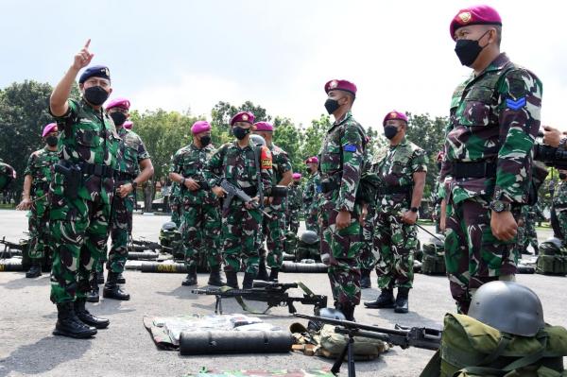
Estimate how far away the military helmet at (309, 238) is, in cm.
1164.1
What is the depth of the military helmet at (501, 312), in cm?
264.1
